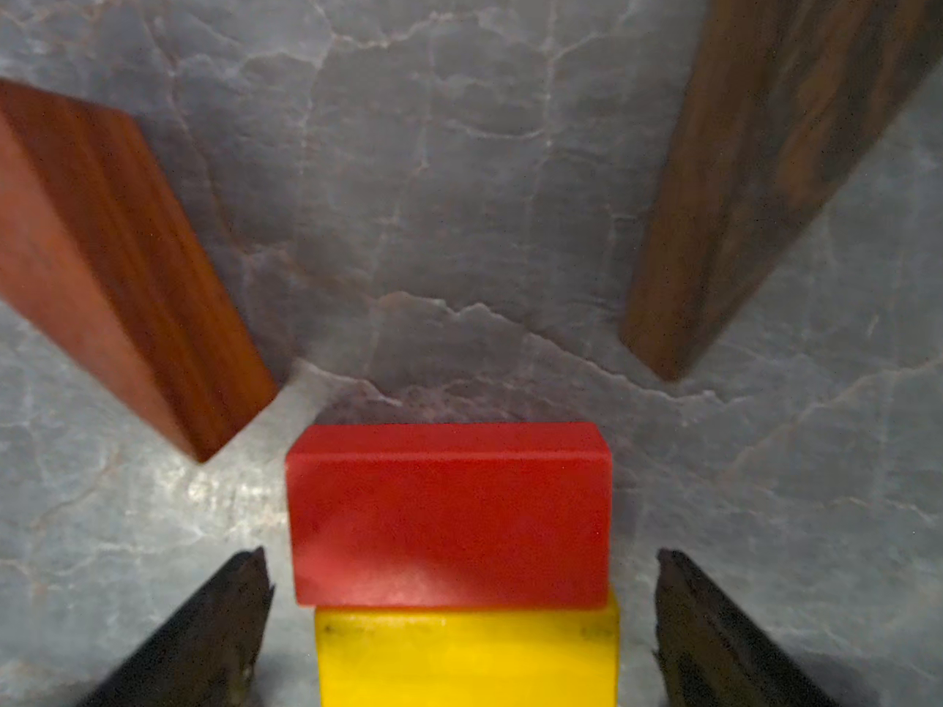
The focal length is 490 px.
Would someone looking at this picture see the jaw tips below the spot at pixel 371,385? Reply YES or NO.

YES

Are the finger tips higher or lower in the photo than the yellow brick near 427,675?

higher

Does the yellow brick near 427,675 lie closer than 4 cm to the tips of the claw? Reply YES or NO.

YES

